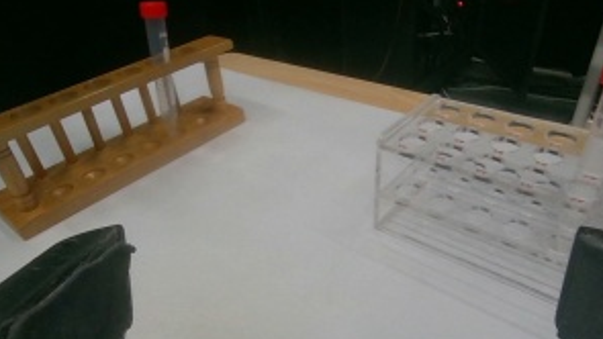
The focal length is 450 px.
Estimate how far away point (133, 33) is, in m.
1.301
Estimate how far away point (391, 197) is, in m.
0.311
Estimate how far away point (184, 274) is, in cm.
30.1
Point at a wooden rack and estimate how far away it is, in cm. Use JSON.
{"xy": [43, 195], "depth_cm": 36.6}
